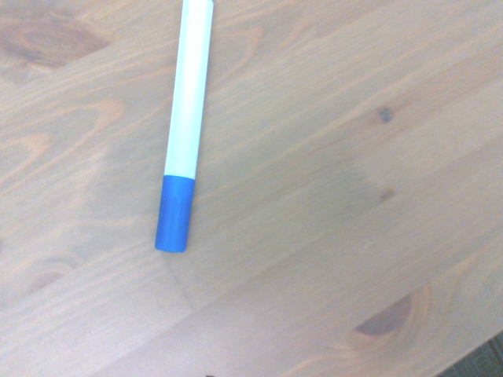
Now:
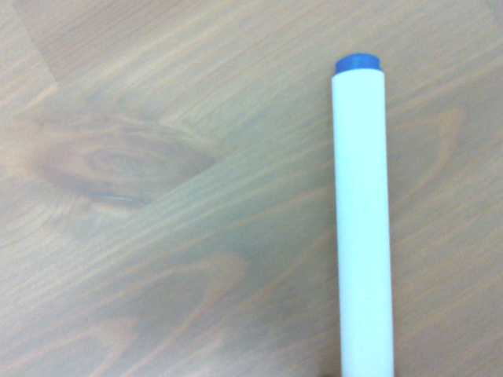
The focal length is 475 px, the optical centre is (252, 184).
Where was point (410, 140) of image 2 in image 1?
[230, 43]
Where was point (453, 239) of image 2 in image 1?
[251, 102]
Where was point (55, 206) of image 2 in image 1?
[3, 63]
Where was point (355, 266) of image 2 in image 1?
[184, 102]
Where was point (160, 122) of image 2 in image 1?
[75, 18]
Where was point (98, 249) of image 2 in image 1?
[29, 91]
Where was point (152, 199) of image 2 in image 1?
[66, 63]
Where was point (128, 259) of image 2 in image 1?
[48, 99]
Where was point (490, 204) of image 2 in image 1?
[274, 84]
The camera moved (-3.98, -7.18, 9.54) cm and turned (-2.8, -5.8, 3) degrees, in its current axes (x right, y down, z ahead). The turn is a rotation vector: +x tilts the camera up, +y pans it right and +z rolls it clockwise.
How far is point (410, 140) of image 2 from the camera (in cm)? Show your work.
In image 1: (230, 43)
Lens distortion: small
Without the rotation = (230, 43) rotated by (2.8, 5.8, -3) degrees = (270, 18)
Parallax in x = 270 − 410 = -140 px
Pixels from centre = 270 − 252 = 18 px
Depth = (focal length × move right − pixels from centre × move ahead) / parallax = (475 × (-3.98) − 18 × 9.54) / (-140) = (-1890.5 − 171.72) / (-140) = -2062.22 / (-140) = 14.7 cm
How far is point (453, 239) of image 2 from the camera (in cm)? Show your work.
In image 1: (251, 102)
Lens distortion: small
Without the rotation = (251, 102) rotated by (2.8, 5.8, -3) degrees = (294, 76)
Parallax in y = 76 − 239 = -163 px
Pixels from centre = 76 − 184 = -108 px
Depth = (focal length × move down − pixels from centre × move ahead) / parallax = (475 × (-7.18) − (-108) × 9.54) / (-163) = (-3410.5 − (-1030.32)) / (-163) = -2380.18 / (-163) = 14.6 cm
